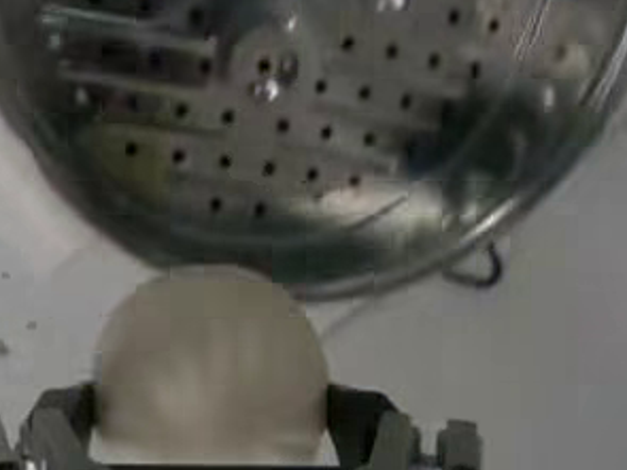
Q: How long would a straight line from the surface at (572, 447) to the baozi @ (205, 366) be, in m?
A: 0.60
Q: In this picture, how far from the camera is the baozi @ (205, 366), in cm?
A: 21
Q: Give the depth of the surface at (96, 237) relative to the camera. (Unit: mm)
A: 293
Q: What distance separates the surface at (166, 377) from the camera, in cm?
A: 21
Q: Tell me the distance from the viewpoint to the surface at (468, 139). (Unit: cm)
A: 39
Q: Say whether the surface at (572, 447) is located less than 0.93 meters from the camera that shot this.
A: Yes
